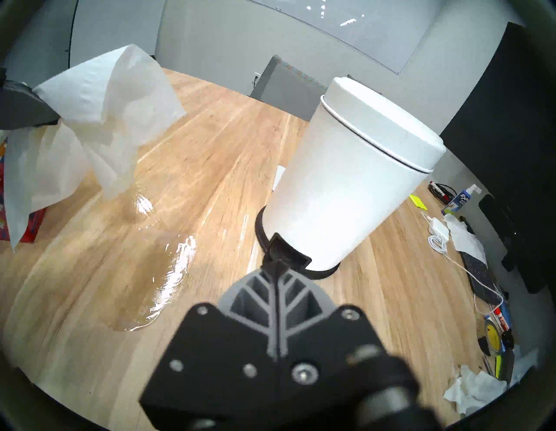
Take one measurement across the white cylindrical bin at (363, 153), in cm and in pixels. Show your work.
Actual span ~ 14.6 cm
Opposite edges: (296, 150), (390, 213)
Apparent span = sqrt((390 - 296)**2 + (213 - 150)**2) = 113 px
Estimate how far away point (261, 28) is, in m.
2.030
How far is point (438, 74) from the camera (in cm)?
200.1
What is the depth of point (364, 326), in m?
0.064
